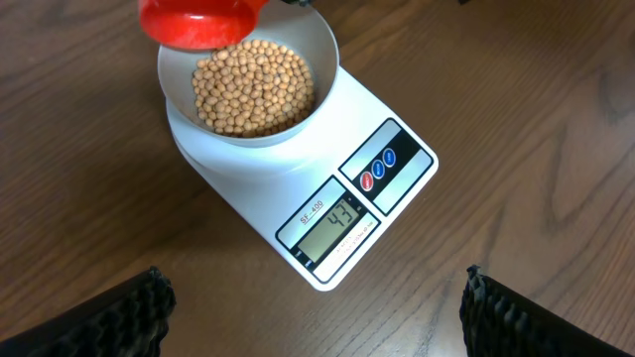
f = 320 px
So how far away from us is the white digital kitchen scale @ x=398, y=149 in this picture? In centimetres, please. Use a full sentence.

The camera is separated from the white digital kitchen scale @ x=398, y=149 by 27.5 centimetres.

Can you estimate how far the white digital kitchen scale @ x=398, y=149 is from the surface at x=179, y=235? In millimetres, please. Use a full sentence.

The direct distance between the surface at x=179, y=235 and the white digital kitchen scale @ x=398, y=149 works out to 195 millimetres.

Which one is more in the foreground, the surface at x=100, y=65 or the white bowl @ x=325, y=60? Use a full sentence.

In the depth comparison of the surface at x=100, y=65 and the white bowl @ x=325, y=60, the closer one is the white bowl @ x=325, y=60.

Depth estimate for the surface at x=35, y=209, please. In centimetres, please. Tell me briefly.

The surface at x=35, y=209 is at a depth of 25.7 centimetres.

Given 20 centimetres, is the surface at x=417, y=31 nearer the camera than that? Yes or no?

No

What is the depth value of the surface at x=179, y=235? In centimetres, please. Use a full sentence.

In this image, the depth of the surface at x=179, y=235 is roughly 26.0 centimetres.

